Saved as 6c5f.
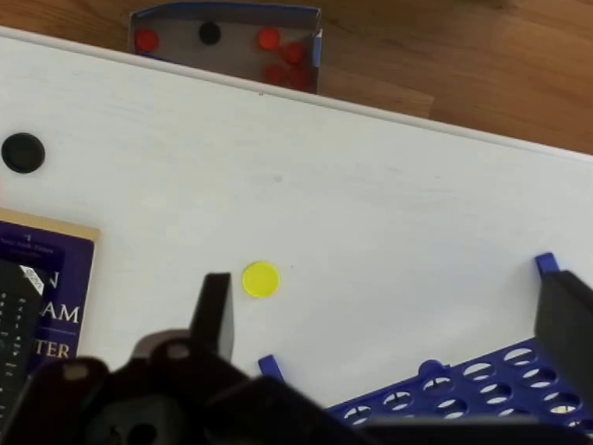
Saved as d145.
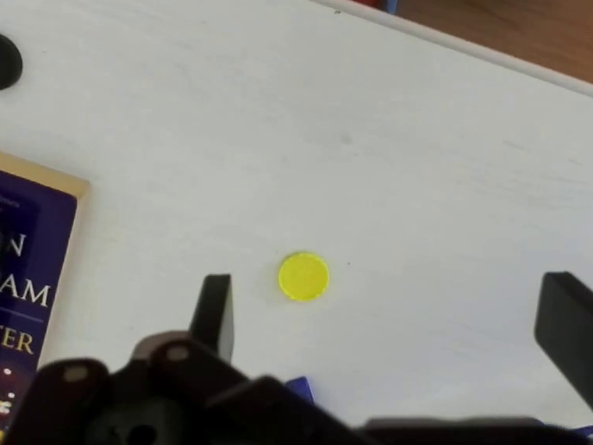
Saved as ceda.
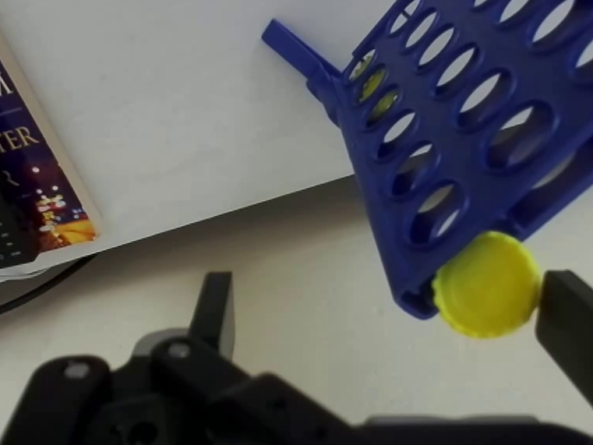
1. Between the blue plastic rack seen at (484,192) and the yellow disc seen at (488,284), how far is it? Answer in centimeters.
around 2.8 centimeters
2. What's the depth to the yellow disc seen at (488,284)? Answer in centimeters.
around 16.6 centimeters
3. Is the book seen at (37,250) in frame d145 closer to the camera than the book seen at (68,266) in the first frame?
yes
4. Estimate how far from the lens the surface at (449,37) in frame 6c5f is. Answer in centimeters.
around 106.9 centimeters
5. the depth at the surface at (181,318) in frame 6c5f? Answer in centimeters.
around 50.0 centimeters
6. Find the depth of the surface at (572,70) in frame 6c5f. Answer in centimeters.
around 110.7 centimeters
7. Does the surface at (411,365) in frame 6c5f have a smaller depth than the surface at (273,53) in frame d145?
no
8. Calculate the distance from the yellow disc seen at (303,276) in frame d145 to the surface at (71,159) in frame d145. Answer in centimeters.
around 15.6 centimeters
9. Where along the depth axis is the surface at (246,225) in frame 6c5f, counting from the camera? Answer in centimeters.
around 48.3 centimeters
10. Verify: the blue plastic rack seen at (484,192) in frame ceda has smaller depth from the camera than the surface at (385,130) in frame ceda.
yes
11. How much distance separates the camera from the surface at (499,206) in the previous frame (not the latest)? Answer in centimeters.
around 34.8 centimeters
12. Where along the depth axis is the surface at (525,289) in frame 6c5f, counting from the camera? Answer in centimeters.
around 52.1 centimeters
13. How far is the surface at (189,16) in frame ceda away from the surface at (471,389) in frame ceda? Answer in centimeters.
around 28.2 centimeters
